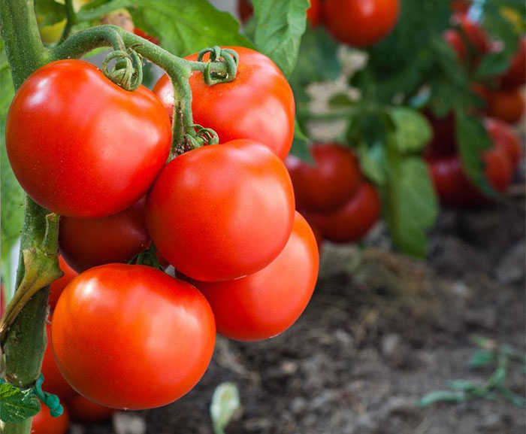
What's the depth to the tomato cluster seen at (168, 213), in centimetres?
Estimated at 47.8 cm.
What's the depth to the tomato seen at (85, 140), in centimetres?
Estimated at 46.0 cm.
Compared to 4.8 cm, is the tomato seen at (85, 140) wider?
Yep
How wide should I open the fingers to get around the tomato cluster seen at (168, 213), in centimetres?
I'd say 15.3 cm.
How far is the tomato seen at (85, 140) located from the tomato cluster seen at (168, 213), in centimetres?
Somewhere around 4.8 cm.
